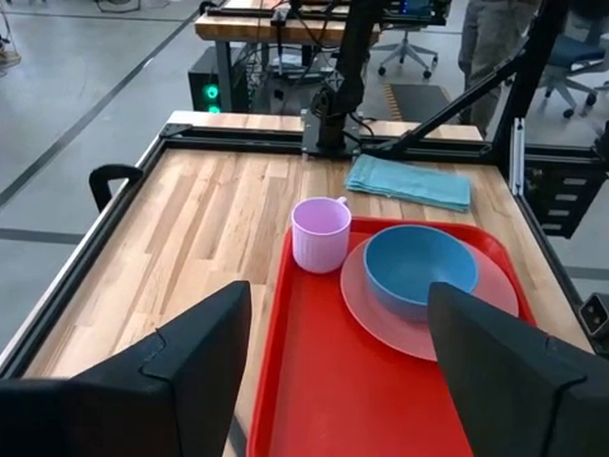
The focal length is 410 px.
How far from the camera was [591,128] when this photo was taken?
2.823 metres

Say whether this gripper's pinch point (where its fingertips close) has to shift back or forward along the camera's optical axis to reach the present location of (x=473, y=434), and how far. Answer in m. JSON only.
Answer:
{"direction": "back", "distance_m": 0.027}

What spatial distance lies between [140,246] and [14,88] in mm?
3260

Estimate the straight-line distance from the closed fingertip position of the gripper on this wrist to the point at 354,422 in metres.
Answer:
0.414

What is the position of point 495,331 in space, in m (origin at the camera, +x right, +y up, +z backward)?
(0.035, -0.019, -0.075)

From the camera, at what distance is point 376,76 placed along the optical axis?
11.103 ft

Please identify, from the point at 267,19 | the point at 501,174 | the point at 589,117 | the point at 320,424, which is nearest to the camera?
the point at 320,424

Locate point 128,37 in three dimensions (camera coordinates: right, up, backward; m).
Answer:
(-1.716, 1.865, -4.015)

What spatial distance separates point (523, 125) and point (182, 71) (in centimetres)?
316.9

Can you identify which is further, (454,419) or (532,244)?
(532,244)

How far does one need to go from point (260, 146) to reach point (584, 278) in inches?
65.11

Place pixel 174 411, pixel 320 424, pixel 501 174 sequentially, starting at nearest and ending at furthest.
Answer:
pixel 174 411
pixel 320 424
pixel 501 174

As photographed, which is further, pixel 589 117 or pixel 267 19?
pixel 589 117

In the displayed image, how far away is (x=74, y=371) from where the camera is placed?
50.9 cm

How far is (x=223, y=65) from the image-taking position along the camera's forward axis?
1.927m

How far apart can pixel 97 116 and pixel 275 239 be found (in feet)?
8.555

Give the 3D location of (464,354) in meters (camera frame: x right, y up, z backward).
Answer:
(0.034, -0.026, -0.085)

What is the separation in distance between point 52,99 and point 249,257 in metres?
3.031

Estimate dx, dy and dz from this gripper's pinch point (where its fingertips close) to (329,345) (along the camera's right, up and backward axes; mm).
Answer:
(22, -136, -434)

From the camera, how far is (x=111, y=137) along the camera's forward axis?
2.592 metres

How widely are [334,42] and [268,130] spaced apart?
36.63 inches

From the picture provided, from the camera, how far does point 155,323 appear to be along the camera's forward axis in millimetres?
566

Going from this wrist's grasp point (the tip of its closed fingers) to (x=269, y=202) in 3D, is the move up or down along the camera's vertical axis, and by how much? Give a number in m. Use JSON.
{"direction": "up", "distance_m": 0.069}

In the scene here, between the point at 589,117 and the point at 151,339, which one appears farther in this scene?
the point at 589,117

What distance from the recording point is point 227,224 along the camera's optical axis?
0.732m

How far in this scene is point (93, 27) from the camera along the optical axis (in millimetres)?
4237

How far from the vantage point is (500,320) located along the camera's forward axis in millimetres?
81
